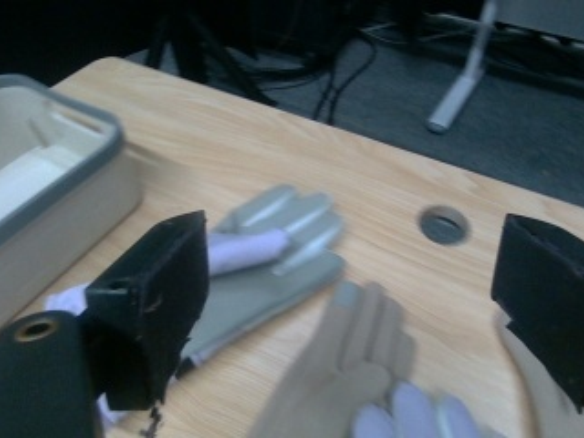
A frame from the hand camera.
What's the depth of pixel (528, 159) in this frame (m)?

about 1.256 metres

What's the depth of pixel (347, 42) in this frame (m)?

about 1.768 metres

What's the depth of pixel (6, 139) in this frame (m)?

about 0.450 metres

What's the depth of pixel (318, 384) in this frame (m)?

about 0.281 metres

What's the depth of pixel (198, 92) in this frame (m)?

about 0.541 metres

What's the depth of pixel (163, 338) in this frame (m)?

about 0.073 metres

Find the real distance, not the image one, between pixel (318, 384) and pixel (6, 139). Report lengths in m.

about 0.426 metres

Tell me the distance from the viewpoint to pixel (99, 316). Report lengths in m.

about 0.065 metres

